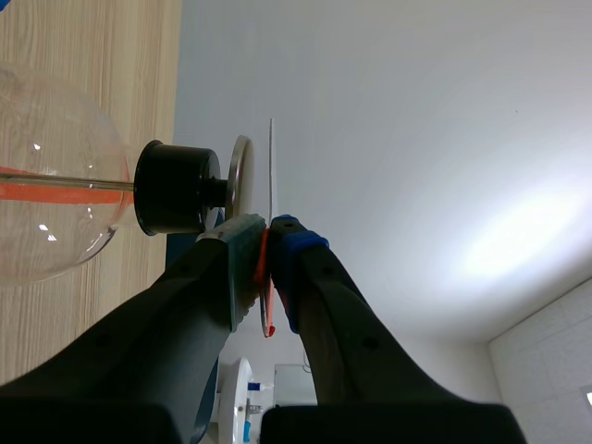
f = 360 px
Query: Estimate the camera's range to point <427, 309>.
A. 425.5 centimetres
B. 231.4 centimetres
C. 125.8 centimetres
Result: B
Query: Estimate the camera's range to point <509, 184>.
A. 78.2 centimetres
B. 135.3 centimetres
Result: B
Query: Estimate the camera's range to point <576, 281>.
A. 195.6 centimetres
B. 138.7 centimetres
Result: A
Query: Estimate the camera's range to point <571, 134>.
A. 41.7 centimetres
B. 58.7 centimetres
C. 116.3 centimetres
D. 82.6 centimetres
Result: C
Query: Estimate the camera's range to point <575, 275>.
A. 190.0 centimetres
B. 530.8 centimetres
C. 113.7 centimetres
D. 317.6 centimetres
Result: A
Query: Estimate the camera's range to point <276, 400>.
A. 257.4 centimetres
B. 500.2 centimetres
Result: A
